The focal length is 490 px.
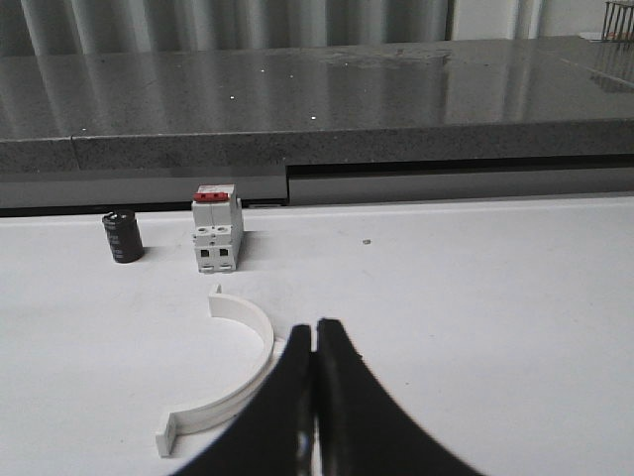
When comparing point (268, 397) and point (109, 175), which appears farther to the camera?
point (109, 175)

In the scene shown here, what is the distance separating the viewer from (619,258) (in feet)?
1.525

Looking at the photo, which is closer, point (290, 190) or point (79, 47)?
point (290, 190)

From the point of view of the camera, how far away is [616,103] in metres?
0.575

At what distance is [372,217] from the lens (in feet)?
1.810

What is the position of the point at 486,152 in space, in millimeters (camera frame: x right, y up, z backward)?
(191, 82, -540)

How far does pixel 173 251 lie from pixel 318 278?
0.525 ft

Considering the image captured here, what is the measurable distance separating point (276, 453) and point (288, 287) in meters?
0.379

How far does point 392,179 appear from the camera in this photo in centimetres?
57.2

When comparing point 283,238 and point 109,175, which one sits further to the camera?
point 109,175

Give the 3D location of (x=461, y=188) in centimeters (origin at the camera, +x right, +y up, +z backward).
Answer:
(17.5, 4.5, -58.0)

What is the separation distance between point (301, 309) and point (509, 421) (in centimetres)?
17.8

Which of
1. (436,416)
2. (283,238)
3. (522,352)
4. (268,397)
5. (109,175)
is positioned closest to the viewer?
(268,397)

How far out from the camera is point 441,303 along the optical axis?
413 millimetres

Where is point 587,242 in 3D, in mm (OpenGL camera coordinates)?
(274, -16, -491)

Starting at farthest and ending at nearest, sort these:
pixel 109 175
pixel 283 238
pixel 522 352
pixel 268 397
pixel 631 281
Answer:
pixel 109 175, pixel 283 238, pixel 631 281, pixel 522 352, pixel 268 397

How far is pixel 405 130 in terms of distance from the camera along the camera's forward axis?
0.526 metres

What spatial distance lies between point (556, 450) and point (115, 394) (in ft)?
0.937

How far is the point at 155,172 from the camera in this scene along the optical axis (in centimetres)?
56.0

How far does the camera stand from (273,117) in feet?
1.886

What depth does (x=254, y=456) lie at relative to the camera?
6.5 centimetres

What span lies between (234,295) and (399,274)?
0.153 metres

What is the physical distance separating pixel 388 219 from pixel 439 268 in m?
0.105
